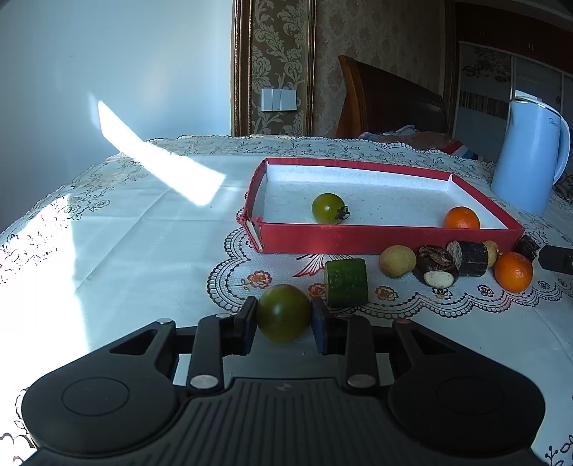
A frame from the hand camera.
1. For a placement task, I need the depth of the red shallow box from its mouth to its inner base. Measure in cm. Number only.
3
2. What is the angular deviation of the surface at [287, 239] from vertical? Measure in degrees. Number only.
9
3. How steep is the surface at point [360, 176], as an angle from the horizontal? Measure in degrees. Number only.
75
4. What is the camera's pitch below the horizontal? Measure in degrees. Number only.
31
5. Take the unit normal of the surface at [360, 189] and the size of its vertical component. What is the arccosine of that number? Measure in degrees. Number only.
4
